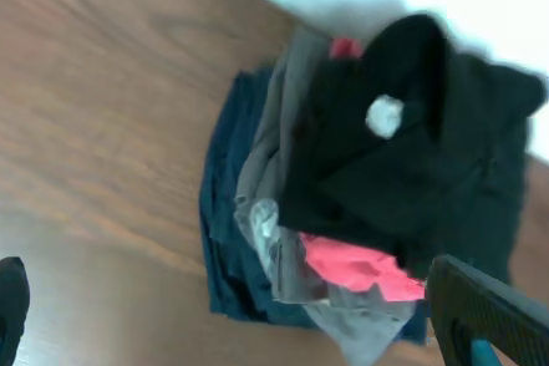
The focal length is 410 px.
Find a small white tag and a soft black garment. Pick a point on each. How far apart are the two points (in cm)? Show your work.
Small white tag: at (384, 116), depth ≈ 33.8 cm
Soft black garment: at (415, 194), depth ≈ 31.9 cm
Offset across the image ≈ 6.6 cm
Depth offset = 33.8 - 31.9 = 1.9 cm
Distance = sqrt(offset across the image^2 + depth offset^2) = sqrt(6.6^2 + 1.9^2) = 6.9 cm
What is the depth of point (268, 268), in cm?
35.7
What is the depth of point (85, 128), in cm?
42.2
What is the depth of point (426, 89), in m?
0.334
